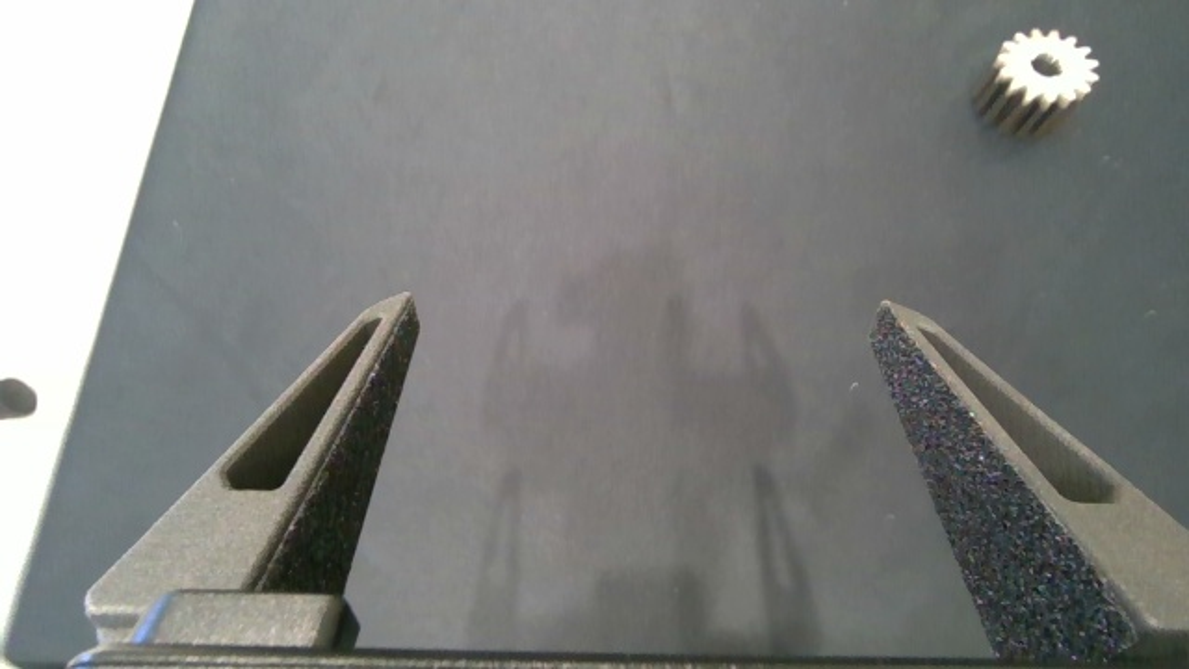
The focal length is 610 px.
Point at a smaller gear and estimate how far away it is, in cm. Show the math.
Position in the image: (1043, 77)
Opposite edges: (998, 57), (1072, 107)
Size in pixels = √((1072 - 998)² + (107 - 57)²) = 89 px
Real size ≈ 3.9 cm
Distance from the camera = focal length × real size / size in pixels = 610 × 3.9 / 89 = 26.7 cm
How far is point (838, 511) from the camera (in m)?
0.241
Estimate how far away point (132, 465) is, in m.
0.265
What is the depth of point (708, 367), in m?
0.265
